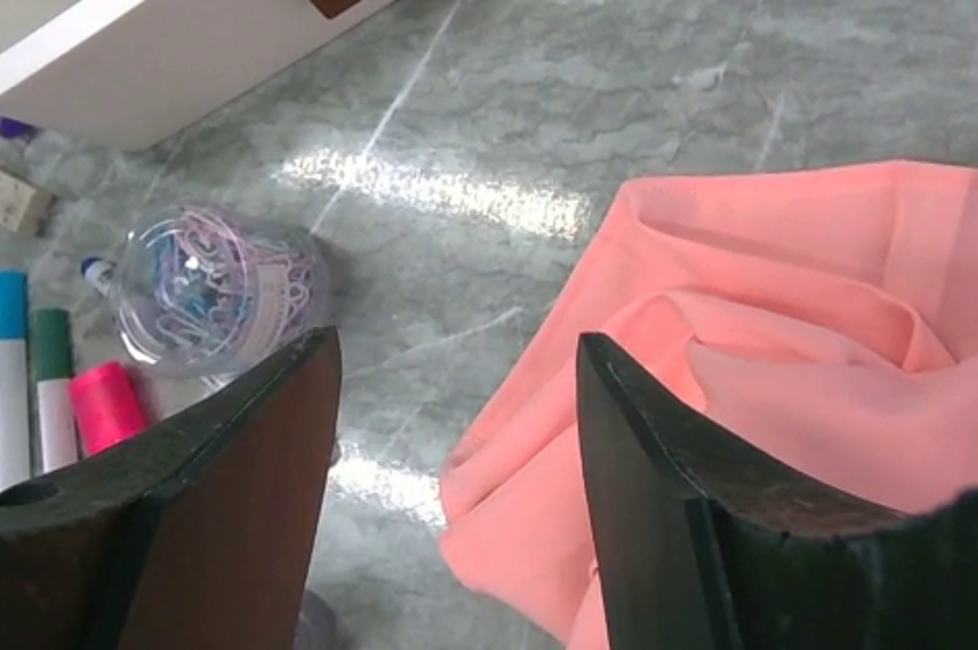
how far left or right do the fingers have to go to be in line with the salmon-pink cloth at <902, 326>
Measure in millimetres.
Right: 124mm

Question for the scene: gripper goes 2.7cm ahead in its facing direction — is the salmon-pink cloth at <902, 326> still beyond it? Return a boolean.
True

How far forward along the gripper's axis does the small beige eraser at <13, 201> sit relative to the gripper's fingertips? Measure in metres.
0.155m

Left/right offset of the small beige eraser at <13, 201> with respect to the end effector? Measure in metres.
Left: 0.198m

